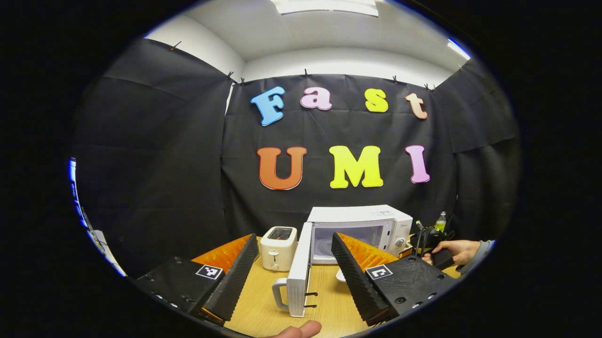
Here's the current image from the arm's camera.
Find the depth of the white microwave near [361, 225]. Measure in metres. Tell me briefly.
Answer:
Its depth is about 0.441 m.
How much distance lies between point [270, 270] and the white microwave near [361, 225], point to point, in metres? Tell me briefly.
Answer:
Somewhere around 0.390 m.
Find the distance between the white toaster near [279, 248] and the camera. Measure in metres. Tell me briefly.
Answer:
It's 0.434 m away.
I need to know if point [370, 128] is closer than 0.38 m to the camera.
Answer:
No
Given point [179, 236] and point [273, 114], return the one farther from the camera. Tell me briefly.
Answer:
That's point [273, 114].
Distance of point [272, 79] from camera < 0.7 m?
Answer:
No
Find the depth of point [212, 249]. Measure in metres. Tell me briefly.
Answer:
Roughly 0.732 m.
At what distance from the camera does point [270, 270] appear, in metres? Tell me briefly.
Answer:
The depth is 0.445 m.
